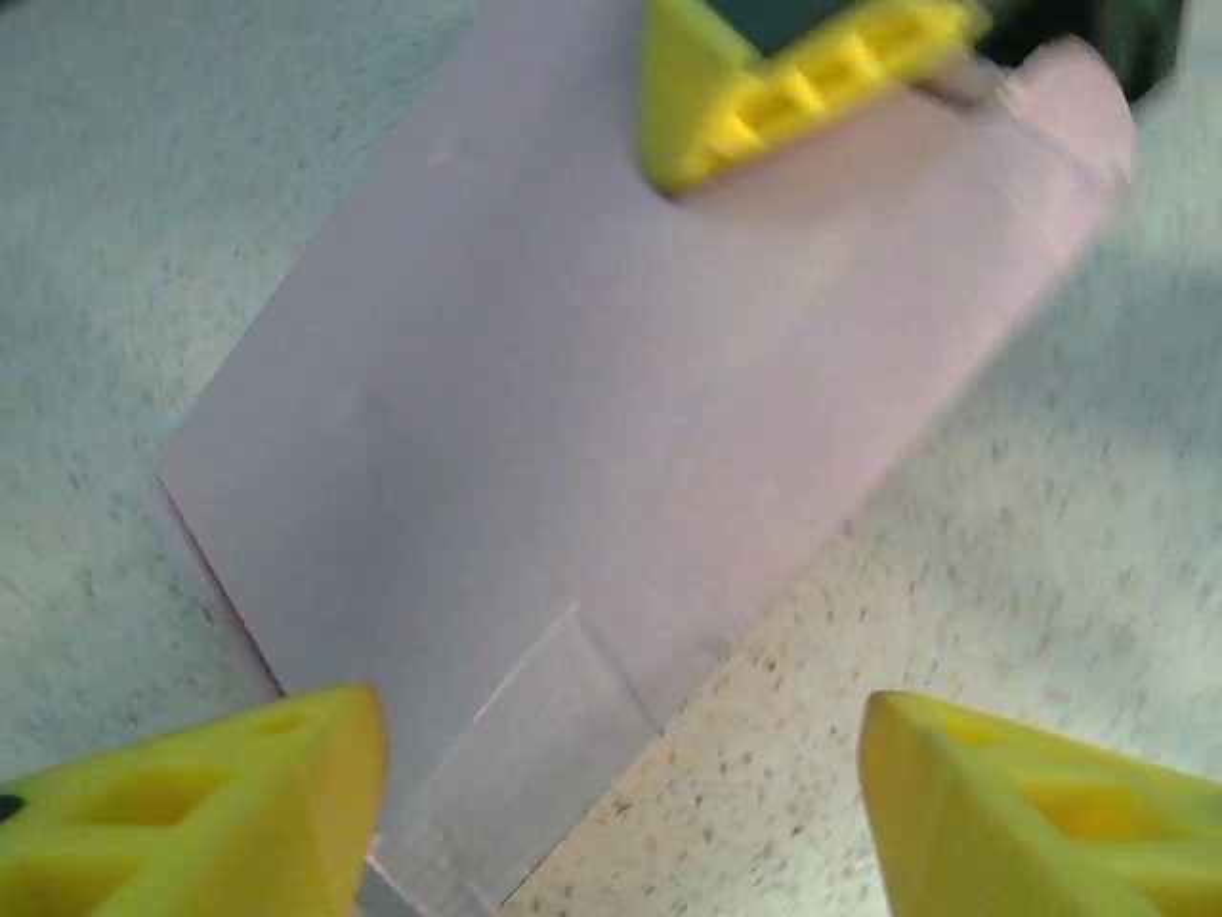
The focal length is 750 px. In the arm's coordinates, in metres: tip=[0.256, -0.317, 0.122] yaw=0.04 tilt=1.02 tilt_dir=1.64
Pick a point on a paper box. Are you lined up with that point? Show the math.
Paper box: pixel (548, 415)
Going straight down, the gripper lands at: (646, 818)
Gap right in the image ~ -0.017 m
Gap up in the image ~ 0.071 m
Image right, in the arm's axes = (cos(yaw), sin(yaw)) = (cos(0.04), sin(0.04)) = (0.999, 0.040)
Image up, in the arm's axes = (-sin(yaw), cos(yaw)) = (-0.040, 0.999)
Move = gap right * image right + gap up * image up = -0.017 * (0.999, 0.040) + 0.071 * (-0.040, 0.999) = (-0.020, 0.070) m
New position = tip + move = (0.256, -0.317) + (-0.020, 0.070) = (0.236, -0.247) m
Length of the move = sqrt((-0.020)**2 + 0.070**2) = 0.073 m
Lined up (within 0.02 m)? 0.073 >= 0.02, so no
